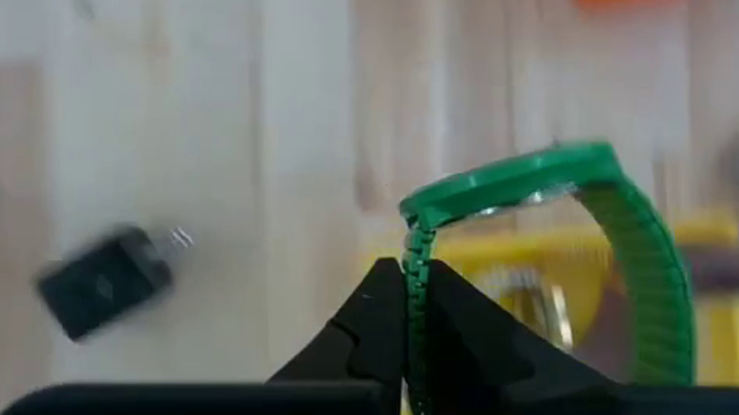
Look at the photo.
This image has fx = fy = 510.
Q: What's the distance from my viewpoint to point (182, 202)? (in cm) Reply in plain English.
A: Point (182, 202) sits about 23.4 centimeters away.
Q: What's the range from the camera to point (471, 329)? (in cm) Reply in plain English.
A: Roughly 7.4 centimeters.
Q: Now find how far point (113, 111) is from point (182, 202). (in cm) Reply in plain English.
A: It comes to 5.2 centimeters.
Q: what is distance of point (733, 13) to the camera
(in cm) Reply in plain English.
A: Looks like 27.0 centimeters.
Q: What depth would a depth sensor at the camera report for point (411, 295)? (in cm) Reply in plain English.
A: About 9.1 centimeters.
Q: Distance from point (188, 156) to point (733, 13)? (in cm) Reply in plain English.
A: Straight line: 29.3 centimeters.
